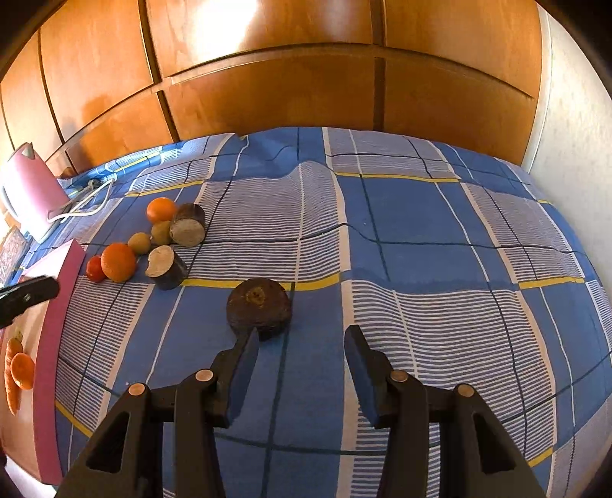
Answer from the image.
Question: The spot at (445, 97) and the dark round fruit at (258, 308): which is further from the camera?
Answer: spot at (445, 97)

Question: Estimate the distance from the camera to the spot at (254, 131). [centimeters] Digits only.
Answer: 36.9

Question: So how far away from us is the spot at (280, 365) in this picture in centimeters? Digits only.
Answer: 13.3

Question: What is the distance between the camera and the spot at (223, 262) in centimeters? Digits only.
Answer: 19.2

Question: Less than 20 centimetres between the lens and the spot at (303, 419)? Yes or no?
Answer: Yes.

